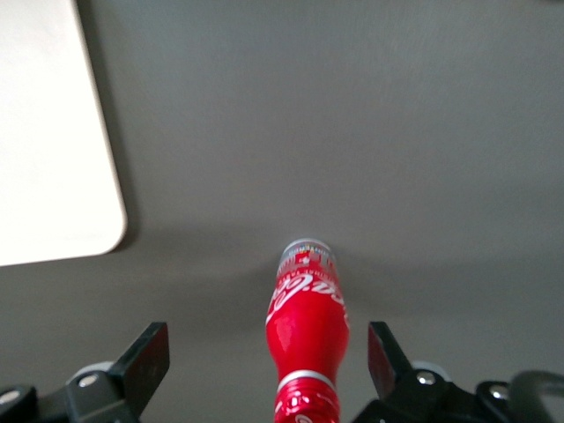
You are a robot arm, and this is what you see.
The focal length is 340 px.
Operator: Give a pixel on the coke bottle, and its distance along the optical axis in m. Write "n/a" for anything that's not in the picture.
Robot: (306, 338), 0.168 metres
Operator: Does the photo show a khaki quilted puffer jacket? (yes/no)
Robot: no
